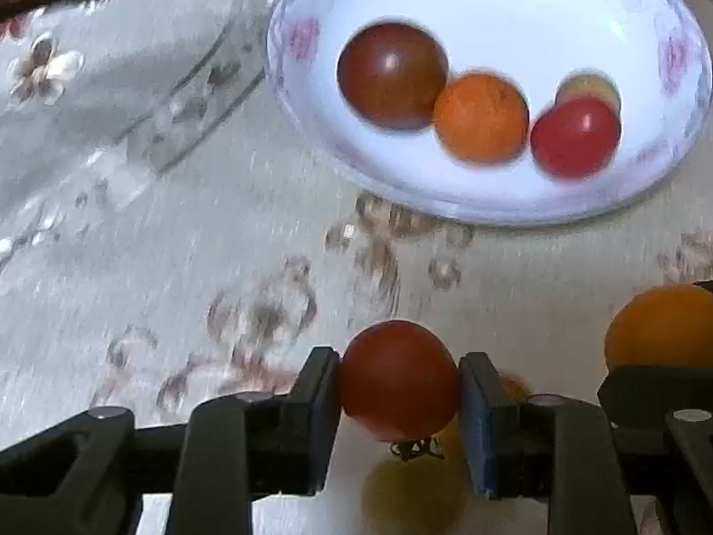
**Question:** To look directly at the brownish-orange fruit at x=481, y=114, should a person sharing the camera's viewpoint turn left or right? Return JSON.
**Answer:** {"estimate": "right"}

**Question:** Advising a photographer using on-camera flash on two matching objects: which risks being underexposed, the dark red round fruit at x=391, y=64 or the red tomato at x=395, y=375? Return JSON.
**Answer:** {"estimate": "the dark red round fruit"}

